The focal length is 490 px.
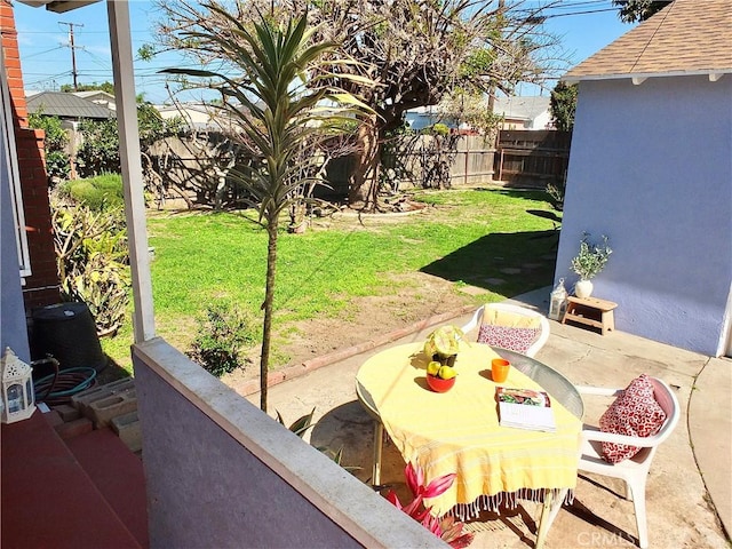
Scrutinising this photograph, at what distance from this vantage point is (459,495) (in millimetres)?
2533

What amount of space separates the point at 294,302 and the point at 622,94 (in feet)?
15.5

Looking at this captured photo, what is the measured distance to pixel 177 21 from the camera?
964 centimetres

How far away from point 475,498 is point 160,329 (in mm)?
3983

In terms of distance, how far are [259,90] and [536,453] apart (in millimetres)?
2310

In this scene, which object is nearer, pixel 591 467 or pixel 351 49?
pixel 591 467

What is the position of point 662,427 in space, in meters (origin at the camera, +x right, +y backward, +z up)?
(1.66, -2.76, -0.85)

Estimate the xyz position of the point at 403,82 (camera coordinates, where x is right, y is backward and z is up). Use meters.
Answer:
(0.87, -11.59, 4.51)

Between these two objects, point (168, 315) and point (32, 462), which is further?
point (168, 315)

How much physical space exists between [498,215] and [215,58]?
7815mm

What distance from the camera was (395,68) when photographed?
36.3 ft

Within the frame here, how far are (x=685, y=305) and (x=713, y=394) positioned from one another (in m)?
1.34

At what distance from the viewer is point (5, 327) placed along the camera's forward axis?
3.08m

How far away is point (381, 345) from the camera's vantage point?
540cm

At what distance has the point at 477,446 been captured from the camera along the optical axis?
2545 mm

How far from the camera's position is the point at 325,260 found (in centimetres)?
848

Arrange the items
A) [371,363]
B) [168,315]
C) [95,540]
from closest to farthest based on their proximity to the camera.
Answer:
[95,540] < [371,363] < [168,315]

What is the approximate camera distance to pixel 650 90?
5.58m

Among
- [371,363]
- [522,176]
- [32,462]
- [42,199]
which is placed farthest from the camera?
[522,176]

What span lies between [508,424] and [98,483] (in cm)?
229

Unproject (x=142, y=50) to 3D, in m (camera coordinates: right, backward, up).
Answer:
(-4.79, -10.55, 4.79)

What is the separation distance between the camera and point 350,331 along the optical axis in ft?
18.7

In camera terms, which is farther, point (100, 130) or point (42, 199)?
point (100, 130)
